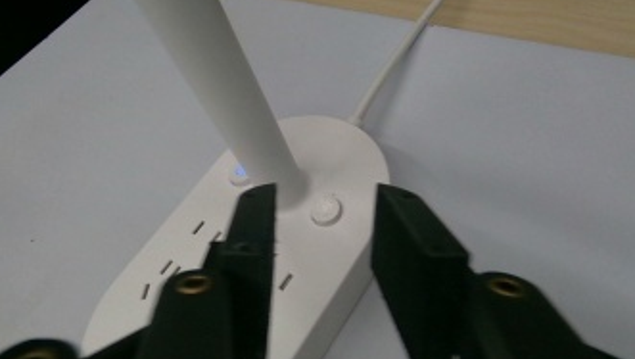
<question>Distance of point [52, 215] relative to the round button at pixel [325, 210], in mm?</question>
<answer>212 mm</answer>
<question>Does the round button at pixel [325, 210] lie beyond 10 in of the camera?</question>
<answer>No</answer>
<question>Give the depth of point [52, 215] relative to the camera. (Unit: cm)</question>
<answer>28 cm</answer>
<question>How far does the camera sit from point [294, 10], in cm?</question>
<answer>34 cm</answer>
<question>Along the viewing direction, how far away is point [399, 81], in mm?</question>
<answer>265 mm</answer>
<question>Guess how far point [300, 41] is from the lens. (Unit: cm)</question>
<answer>31 cm</answer>
